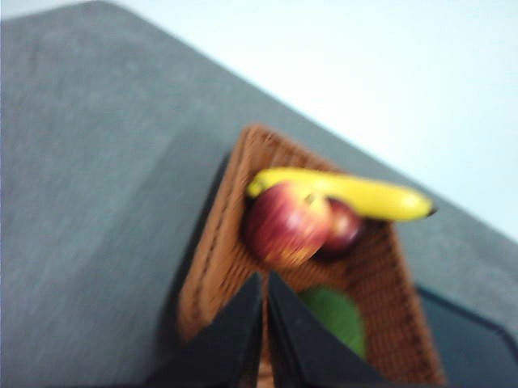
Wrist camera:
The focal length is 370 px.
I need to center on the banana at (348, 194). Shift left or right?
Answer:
right
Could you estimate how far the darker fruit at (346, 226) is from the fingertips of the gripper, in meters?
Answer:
0.236
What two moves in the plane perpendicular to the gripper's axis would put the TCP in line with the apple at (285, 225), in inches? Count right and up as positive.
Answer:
0.6, -2.1
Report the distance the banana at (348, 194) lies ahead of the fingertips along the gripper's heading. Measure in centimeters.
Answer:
25.7
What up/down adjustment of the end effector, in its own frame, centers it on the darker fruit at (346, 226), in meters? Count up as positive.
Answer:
-0.079
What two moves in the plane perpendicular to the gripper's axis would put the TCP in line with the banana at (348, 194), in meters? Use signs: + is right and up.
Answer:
0.086, -0.064
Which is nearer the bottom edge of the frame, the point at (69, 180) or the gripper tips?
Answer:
the gripper tips
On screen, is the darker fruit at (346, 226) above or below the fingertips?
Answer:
above
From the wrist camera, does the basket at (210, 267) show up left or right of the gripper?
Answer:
left
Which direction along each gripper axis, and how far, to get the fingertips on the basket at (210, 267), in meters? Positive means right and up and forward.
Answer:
-0.033, -0.044, 0.081
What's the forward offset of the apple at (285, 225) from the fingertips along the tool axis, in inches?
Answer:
6.3
